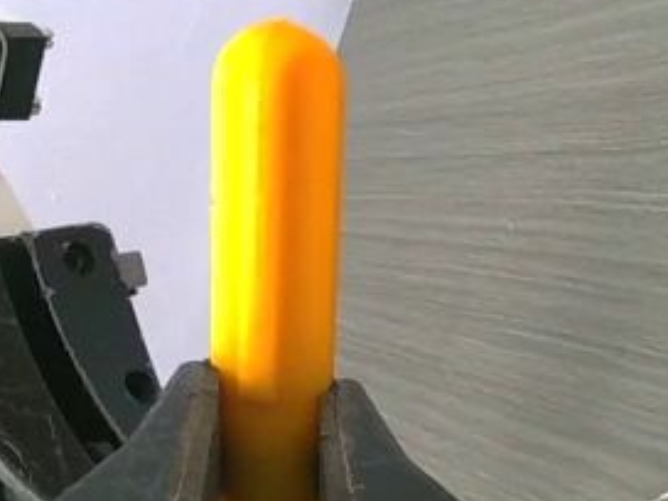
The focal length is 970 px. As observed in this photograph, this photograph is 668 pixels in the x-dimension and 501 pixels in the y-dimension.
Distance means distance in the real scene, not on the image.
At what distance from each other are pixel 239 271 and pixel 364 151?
547 millimetres

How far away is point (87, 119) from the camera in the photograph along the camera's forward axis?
73.4 centimetres

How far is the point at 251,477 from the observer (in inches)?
5.16

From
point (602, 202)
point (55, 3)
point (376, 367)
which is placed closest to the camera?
point (602, 202)

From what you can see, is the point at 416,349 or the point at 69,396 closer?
the point at 69,396

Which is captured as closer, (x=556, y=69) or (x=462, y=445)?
(x=462, y=445)

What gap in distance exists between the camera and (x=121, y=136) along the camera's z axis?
74.7 cm

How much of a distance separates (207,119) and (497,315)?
36.7 centimetres

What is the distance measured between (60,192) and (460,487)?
0.407 m

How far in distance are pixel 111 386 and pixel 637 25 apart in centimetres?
36.4

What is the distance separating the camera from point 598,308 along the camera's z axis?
435mm

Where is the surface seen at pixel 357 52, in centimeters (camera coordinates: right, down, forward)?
(1.7, -14.7, 72.4)

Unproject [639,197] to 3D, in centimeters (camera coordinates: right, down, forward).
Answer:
(13.6, -2.3, 43.5)

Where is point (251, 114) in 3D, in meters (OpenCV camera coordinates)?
(-0.010, -0.017, 0.122)

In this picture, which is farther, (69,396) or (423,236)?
(423,236)

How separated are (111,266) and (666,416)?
0.259 metres

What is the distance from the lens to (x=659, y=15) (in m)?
0.459

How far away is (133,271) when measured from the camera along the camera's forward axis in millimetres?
231

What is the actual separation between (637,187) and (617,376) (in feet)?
0.286

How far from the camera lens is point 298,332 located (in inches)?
5.03

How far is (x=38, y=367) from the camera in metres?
0.189

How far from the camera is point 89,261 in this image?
8.14 inches

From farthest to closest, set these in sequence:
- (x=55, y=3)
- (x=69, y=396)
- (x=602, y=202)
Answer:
(x=55, y=3) > (x=602, y=202) > (x=69, y=396)
